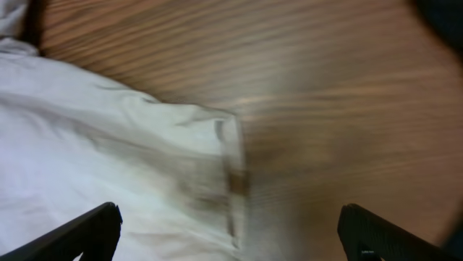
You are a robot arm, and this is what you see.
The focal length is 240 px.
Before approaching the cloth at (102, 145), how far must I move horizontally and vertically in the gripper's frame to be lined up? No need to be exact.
Left 13 cm / down 5 cm
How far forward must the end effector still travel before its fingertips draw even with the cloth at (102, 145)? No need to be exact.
14 cm
